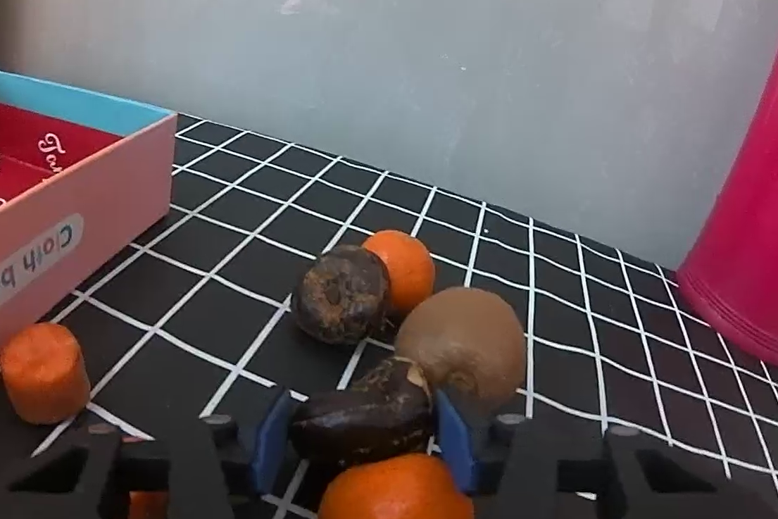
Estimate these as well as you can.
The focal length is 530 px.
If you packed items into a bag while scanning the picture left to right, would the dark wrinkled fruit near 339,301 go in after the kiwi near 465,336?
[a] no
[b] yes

[a]

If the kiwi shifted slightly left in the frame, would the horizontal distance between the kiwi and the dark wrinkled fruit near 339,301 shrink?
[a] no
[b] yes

[b]

